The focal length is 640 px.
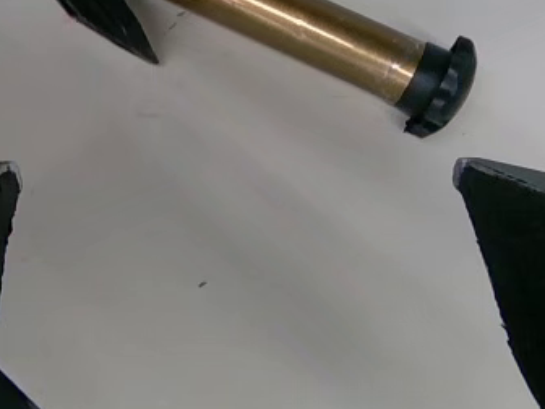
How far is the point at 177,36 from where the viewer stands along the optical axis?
11.19 inches

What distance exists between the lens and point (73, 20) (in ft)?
0.906

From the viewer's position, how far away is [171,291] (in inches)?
9.52

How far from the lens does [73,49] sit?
0.271 m

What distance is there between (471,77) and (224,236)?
0.121 metres

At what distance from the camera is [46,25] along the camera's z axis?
0.893 ft

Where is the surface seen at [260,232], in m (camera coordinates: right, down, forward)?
(-0.005, 0.011, 0.255)

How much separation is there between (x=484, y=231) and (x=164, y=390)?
0.526 feet

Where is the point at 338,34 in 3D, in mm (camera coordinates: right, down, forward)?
(27, -71, 265)

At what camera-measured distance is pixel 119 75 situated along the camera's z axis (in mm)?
271

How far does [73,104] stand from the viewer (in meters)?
0.262

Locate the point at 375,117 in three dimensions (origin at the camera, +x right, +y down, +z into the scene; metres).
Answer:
(0.045, -0.039, 0.287)

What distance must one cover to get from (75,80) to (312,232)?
0.397ft

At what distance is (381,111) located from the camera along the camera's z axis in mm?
289

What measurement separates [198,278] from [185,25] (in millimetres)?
120

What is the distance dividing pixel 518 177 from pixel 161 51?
0.216 metres

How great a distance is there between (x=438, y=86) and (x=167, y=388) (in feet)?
0.520

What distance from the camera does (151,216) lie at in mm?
251
